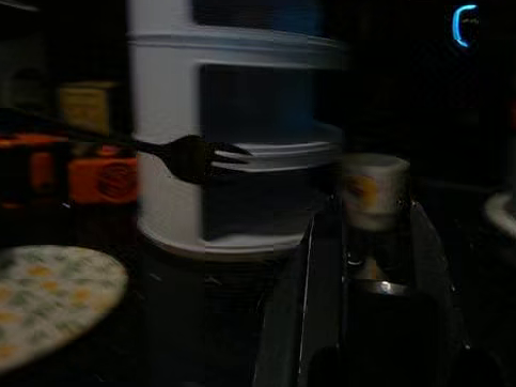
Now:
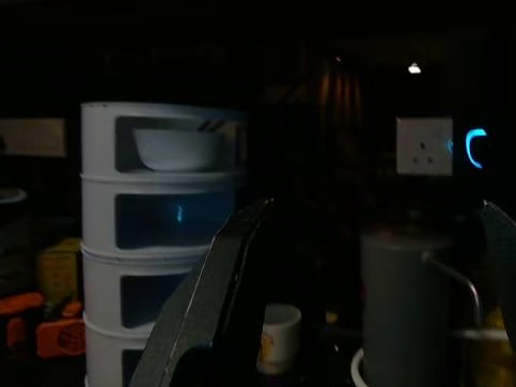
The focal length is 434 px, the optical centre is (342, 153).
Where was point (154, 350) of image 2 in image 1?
on the gripper
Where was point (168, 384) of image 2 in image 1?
on the gripper
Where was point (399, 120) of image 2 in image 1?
out of view
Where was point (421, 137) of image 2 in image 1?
out of view
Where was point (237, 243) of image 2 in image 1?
on the gripper
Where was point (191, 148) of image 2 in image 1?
out of view
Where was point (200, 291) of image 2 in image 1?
on the gripper
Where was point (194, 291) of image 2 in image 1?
on the gripper
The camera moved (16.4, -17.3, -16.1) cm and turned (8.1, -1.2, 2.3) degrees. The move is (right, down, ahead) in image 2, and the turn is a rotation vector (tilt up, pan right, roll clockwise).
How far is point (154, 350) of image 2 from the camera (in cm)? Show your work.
In image 1: it moves with the camera, so can't triangulate
Depth by eye ≈ 6.8 cm
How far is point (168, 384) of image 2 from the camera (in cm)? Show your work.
In image 1: it moves with the camera, so can't triangulate
Depth by eye ≈ 6.1 cm
